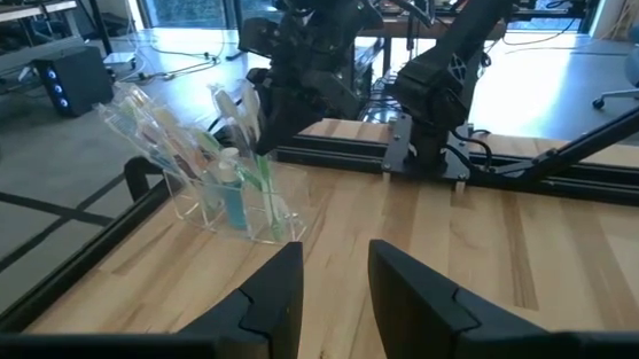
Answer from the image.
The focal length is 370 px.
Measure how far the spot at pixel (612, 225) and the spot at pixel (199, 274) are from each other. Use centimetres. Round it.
50
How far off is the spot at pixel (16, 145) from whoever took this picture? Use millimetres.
2662
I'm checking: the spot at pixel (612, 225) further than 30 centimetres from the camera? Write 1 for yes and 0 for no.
1
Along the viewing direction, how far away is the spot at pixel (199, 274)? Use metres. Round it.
0.42
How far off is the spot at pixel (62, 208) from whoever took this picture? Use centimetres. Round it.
197
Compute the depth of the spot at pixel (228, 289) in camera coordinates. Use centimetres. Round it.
40
